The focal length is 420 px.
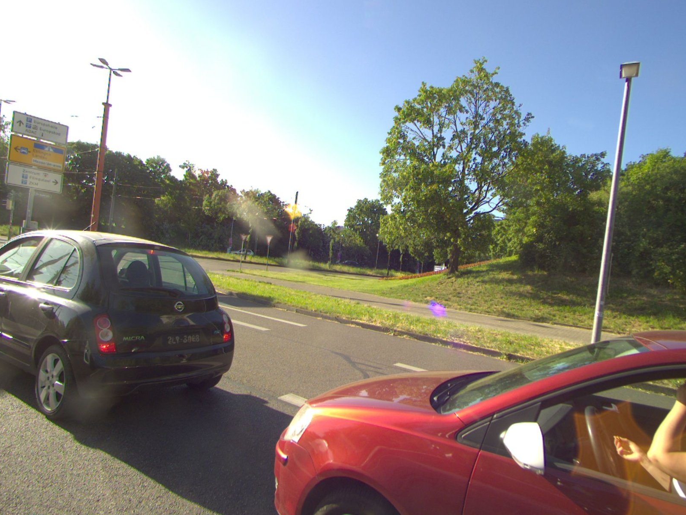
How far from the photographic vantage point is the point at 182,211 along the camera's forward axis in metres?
74.3

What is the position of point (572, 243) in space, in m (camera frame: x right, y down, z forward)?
(10.83, -0.65, 19.91)

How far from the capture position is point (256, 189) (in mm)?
46797

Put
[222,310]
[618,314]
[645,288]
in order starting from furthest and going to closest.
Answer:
[645,288] → [618,314] → [222,310]

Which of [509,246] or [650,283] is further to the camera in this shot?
[509,246]

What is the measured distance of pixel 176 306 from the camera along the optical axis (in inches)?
155

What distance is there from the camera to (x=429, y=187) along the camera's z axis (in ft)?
63.8

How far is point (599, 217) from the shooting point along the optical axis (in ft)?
65.3

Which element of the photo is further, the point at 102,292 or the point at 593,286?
the point at 593,286

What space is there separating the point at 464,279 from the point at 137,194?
56.6 m

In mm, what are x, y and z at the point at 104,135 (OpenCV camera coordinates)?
(-16552, -8095, 29735)

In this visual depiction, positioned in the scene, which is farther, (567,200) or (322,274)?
(322,274)

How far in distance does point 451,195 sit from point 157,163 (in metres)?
64.4

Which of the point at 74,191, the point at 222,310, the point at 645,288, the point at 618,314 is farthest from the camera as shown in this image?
the point at 74,191

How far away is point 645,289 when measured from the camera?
17.2 meters

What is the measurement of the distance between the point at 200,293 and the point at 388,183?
1885cm

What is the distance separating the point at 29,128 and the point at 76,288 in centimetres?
2149

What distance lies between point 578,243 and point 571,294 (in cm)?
306

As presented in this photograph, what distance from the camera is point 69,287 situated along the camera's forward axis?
4.21m

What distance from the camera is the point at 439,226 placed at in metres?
21.8

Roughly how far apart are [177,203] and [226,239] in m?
9.93

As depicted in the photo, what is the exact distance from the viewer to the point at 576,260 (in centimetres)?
1970

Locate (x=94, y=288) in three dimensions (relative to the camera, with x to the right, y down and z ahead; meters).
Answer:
(-2.03, 0.25, 3.47)
